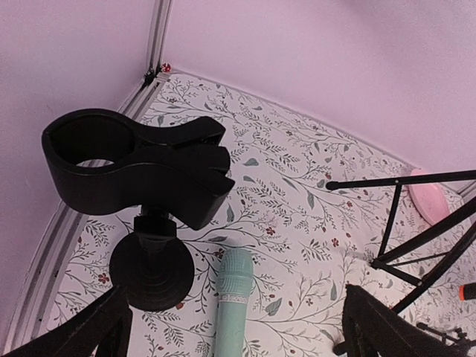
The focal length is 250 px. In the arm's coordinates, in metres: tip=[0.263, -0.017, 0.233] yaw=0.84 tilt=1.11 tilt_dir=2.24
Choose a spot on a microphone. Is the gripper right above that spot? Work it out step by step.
Microphone: pixel (235, 275)
Where the gripper would land: (176, 323)
Gap right in the picture: about 0.062 m
Gap up in the picture: about 0.061 m
Picture right, in the arm's axes = (cos(yaw), sin(yaw)) = (cos(0.84), sin(0.84)) = (0.667, 0.745)
Picture up, in the arm's axes = (-sin(yaw), cos(yaw)) = (-0.745, 0.667)
Move = gap right * picture right + gap up * picture up = 0.062 * (0.667, 0.745) + 0.061 * (-0.745, 0.667) = (-0.004, 0.087) m
Target = tip + move = (0.263, -0.017) + (-0.004, 0.087) = (0.259, 0.070) m
Length of the move = sqrt((-0.004)^2 + 0.087^2) = 0.087 m
Lined up (within 0.02 m)? 0.087 >= 0.02, so no
